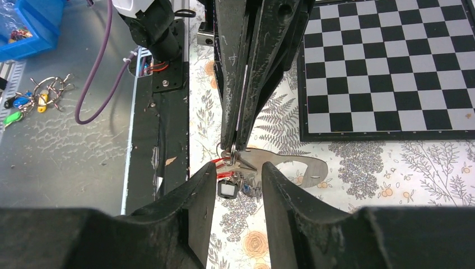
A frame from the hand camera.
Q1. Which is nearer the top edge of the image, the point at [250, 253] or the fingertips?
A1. the fingertips

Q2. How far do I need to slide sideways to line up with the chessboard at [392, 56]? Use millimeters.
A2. right: 275 mm

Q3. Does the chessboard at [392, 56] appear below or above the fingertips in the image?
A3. above

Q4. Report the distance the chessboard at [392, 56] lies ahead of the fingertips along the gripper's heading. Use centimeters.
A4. 30.7 cm

